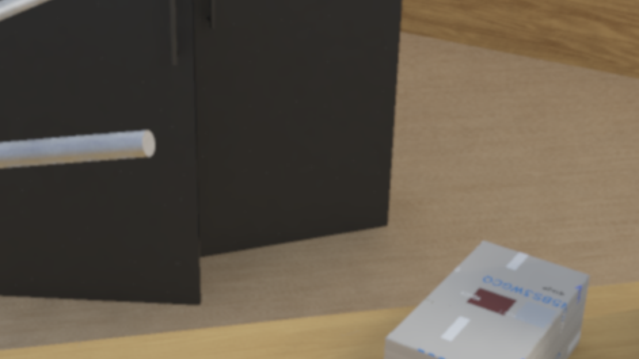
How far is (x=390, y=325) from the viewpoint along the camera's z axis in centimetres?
93.3

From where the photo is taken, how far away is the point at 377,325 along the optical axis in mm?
933

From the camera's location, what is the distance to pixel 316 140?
2392 millimetres

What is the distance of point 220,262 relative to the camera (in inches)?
95.17
